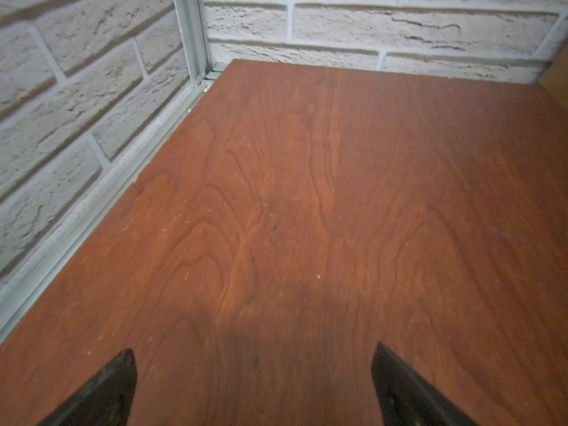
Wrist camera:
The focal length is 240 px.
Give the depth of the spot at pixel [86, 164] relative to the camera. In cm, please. 24.9 cm.
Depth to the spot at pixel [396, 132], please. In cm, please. 29.2 cm.
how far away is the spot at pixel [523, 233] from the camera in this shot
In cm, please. 21.0 cm.
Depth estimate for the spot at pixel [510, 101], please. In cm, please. 33.7 cm.
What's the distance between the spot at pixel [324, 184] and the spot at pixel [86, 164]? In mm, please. 264 mm.
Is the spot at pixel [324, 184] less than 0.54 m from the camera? Yes.
